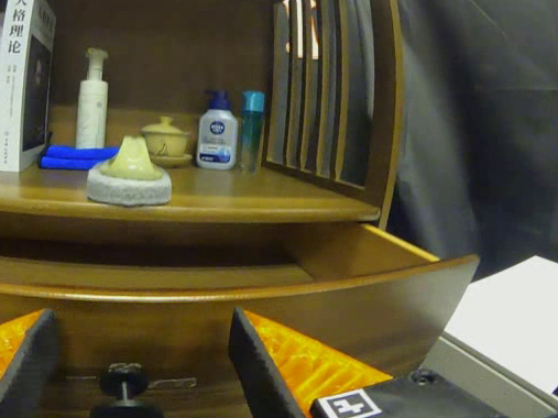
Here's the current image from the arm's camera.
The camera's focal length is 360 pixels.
camera range to the surface at 293,409 = 86 mm
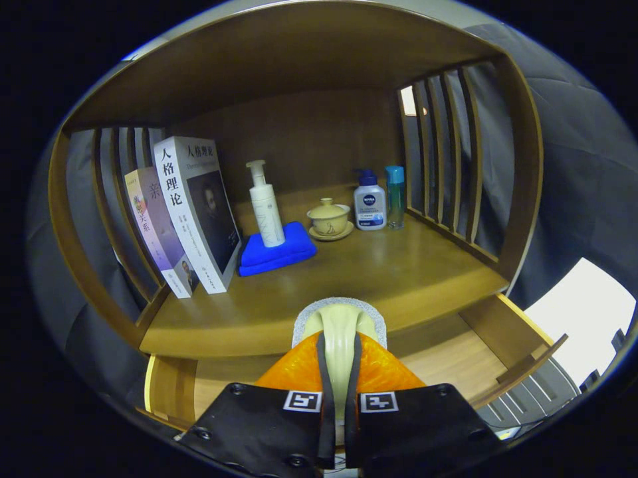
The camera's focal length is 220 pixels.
camera range to the blue cap seen at 367,178 = 385 mm
